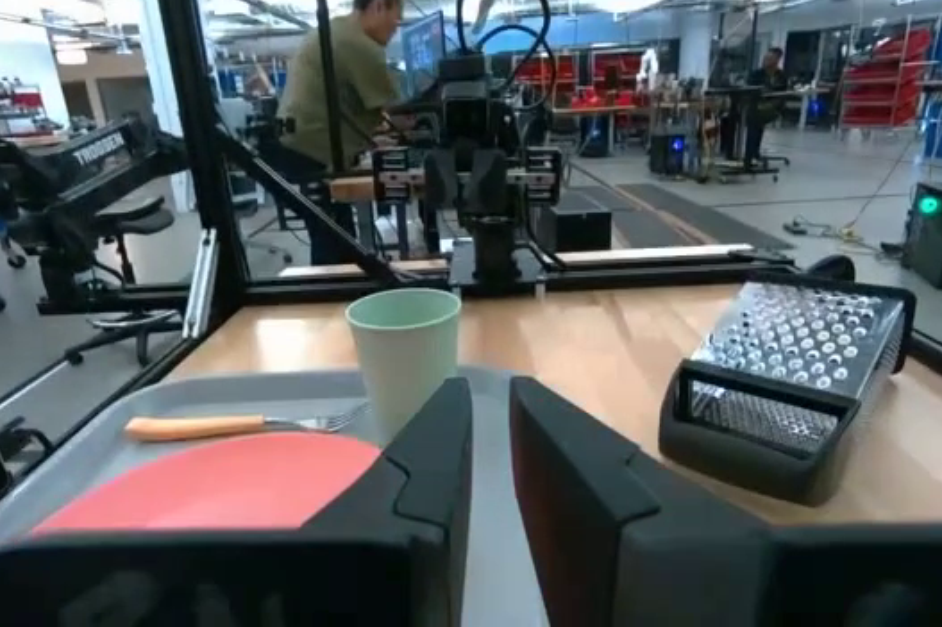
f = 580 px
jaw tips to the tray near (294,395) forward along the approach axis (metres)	0.355
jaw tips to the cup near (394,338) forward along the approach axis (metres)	0.248
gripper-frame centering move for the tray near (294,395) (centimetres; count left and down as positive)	+14.2, +19.8
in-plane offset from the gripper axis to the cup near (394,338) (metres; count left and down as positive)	+0.042, +0.096
